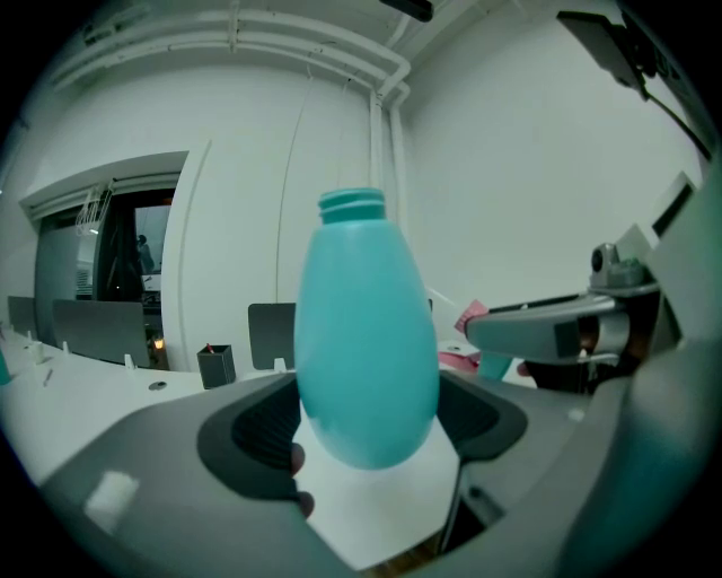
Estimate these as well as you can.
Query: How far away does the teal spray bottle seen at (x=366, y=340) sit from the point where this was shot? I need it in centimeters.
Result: About 5.5cm from the camera.
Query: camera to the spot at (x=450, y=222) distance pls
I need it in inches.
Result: Approximately 36.8in.
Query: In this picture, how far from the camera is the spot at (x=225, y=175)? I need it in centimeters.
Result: The spot at (x=225, y=175) sits about 60.5cm away.
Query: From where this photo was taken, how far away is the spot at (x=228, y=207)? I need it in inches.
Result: It's 24.8in away.
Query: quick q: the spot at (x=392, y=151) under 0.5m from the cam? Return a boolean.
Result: false
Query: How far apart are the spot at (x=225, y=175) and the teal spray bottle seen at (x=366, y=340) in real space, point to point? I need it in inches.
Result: Around 41.0in.
